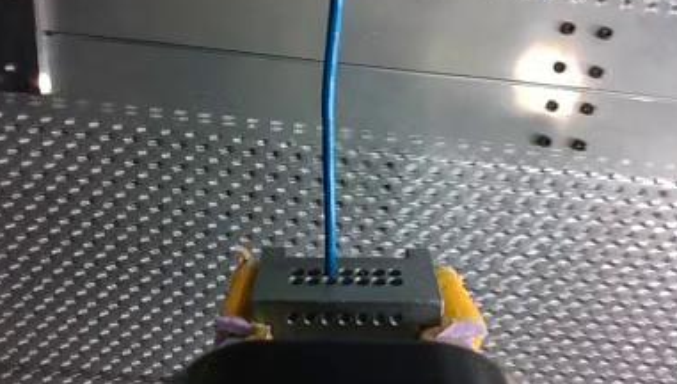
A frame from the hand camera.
the point at (311, 160) z distance from camera:
18.1 in
sensor-to-point at (29, 84) distance:
17.2 in
the point at (528, 344) distance from viewpoint:
20.1 in
